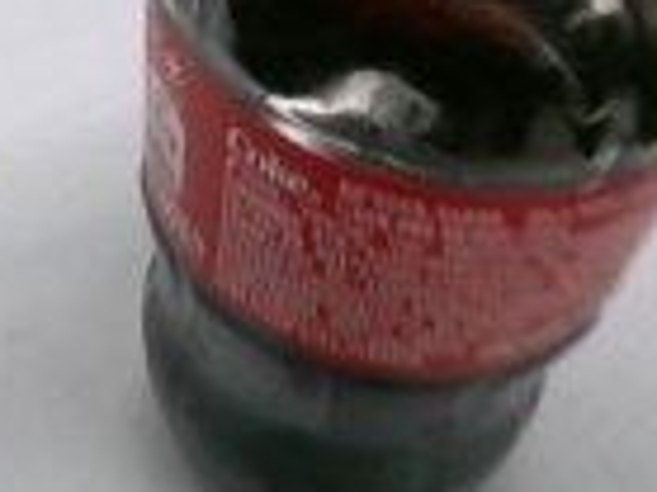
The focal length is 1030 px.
What depth does the camera see pixel (300,437) at, in millimetres?

137 mm

For this image, determine the depth of pixel (640,456). Answer in millimetres.

184 mm

Let me know the depth of pixel (456,177). Answer in millimetres.

99 mm

Distance from camera to pixel (621,309): does it exceed 380 mm?

no

I want to know how far pixel (583,413) is from the camera. Answer in millimetres.

187 mm

Depth to pixel (380,447), please. Answer in millimetres.

138 mm

How far into the scene is pixel (129,352), counting from the camera, in millimetres?

181 mm

